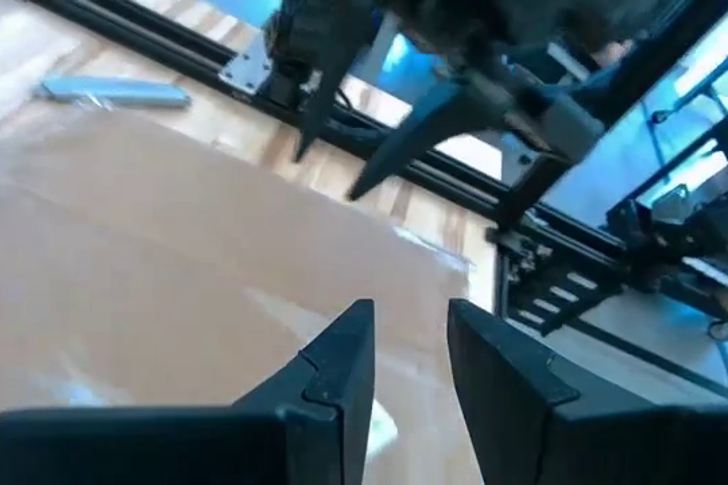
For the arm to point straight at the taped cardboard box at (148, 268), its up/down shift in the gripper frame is 10.9cm down.
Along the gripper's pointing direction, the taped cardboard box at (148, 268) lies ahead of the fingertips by 29.1cm.
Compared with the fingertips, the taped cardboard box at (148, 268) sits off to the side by 23.1cm left.
